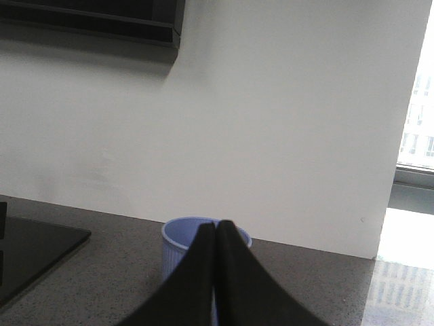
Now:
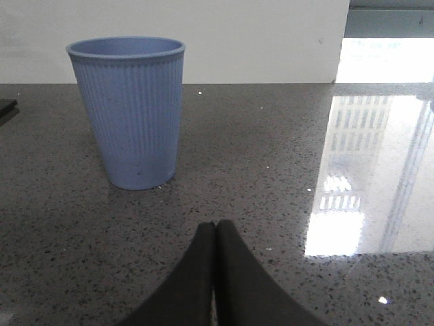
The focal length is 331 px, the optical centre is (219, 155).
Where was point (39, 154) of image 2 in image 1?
[105, 297]
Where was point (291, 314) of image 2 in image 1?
on the gripper
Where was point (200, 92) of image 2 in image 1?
hidden
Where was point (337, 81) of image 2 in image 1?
[378, 258]
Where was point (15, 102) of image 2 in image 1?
[89, 233]
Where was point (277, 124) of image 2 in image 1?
[318, 302]
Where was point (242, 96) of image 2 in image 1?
[285, 260]
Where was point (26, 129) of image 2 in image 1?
[96, 265]
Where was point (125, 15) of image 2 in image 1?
[195, 172]
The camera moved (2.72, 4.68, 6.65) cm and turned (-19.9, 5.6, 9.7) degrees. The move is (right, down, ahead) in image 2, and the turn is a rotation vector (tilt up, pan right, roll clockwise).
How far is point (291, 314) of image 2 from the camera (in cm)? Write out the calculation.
Match in image 1: it moves with the camera, so can't triangulate
Estimated depth ~ 6.4 cm
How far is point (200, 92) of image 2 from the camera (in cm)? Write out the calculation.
Match in image 1: hidden, so can't triangulate
Estimated depth ~ 50.0 cm
